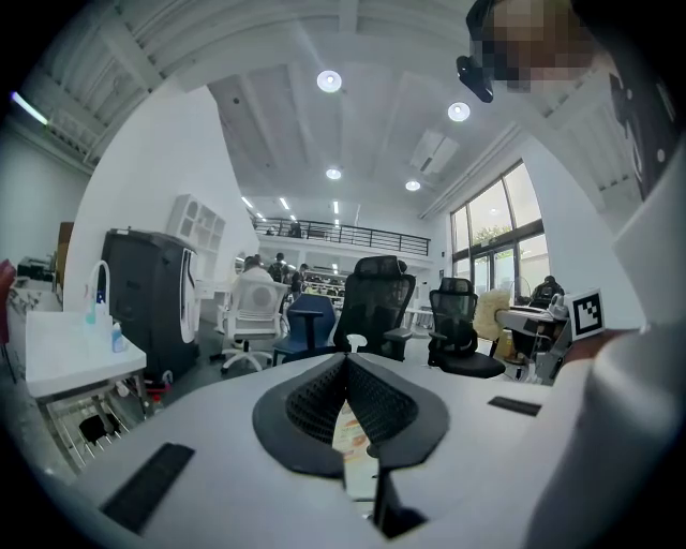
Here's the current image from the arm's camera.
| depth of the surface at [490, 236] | 359.3 centimetres |
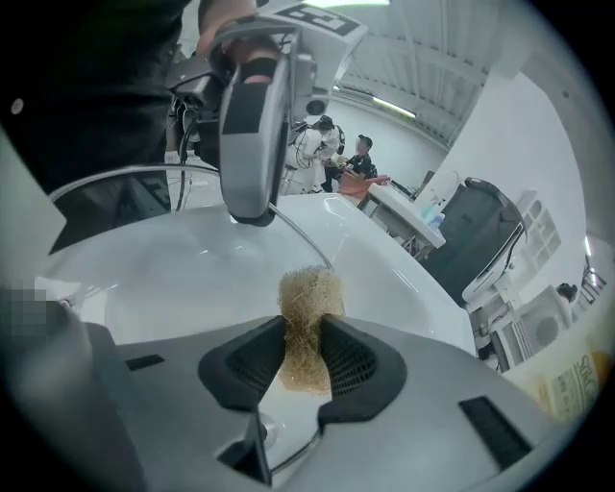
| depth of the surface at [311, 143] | 155.6 centimetres |
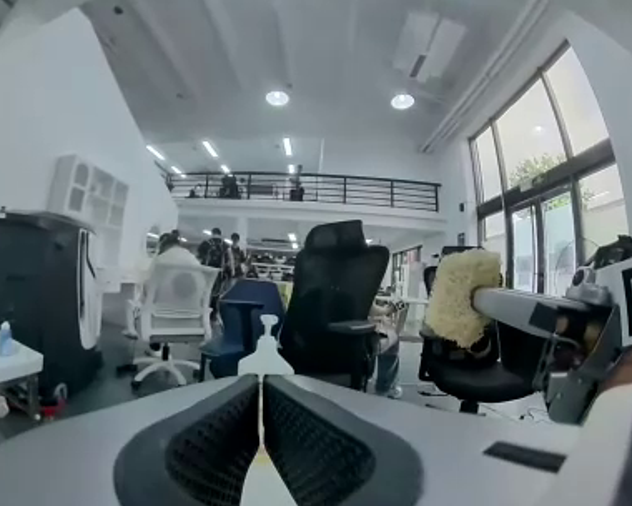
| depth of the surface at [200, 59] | 435.7 centimetres |
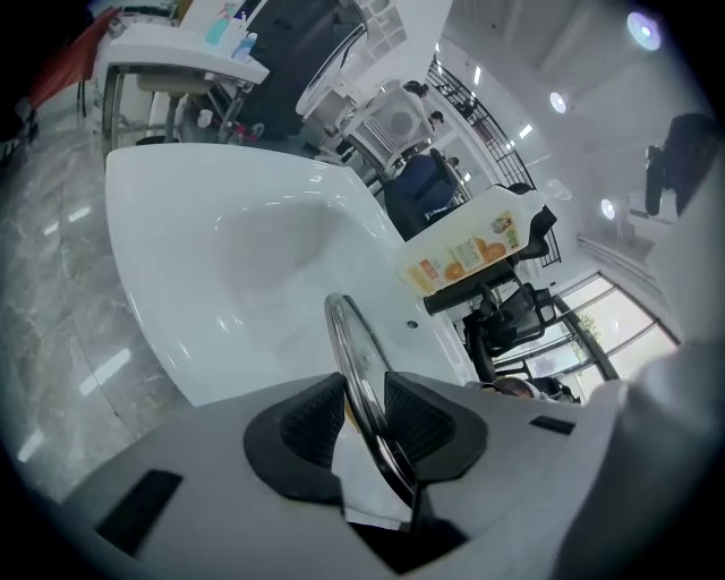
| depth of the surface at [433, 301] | 33.3 centimetres |
